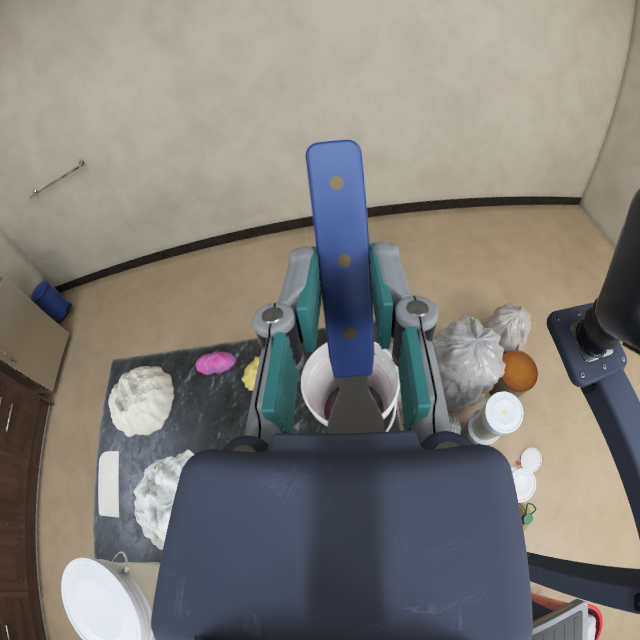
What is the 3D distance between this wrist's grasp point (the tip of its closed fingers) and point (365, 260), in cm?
1.4

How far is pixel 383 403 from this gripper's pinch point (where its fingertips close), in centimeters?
51.2

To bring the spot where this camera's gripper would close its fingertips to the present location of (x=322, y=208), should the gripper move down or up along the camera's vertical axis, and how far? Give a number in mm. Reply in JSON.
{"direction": "up", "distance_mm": 33}

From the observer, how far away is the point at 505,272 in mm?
1805

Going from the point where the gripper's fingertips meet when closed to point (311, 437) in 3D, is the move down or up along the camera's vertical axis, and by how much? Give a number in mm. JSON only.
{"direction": "down", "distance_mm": 41}

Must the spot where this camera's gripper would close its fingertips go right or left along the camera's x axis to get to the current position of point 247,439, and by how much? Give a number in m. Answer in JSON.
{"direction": "left", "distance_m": 0.029}

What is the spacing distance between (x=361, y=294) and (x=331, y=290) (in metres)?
0.014

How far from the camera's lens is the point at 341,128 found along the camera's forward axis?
164.1 cm

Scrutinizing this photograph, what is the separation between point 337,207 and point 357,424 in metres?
0.121

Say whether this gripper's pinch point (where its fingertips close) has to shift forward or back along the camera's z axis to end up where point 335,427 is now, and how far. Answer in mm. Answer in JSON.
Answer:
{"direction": "forward", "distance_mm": 41}

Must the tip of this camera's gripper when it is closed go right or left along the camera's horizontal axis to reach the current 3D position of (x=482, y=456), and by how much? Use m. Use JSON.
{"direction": "right", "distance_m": 0.020}

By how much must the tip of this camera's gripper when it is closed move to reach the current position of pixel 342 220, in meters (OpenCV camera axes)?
(-0.001, -0.028, -0.005)

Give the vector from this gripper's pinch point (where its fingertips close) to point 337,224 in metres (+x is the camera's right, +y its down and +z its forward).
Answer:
(-0.004, -0.026, -0.004)

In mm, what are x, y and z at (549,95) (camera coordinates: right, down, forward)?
(1608, -1573, 1316)

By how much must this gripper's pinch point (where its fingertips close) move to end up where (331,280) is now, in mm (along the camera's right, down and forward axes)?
(-6, -2, 4)

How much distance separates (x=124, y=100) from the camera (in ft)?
4.041

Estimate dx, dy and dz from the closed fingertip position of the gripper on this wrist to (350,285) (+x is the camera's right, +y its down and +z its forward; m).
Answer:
(0.003, 0.000, 0.005)

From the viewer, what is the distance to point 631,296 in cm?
6.4

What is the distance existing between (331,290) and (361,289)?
0.045 feet

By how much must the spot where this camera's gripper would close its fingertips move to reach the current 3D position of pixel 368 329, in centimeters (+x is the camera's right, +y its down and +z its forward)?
(1.2, 2.0, 1.1)
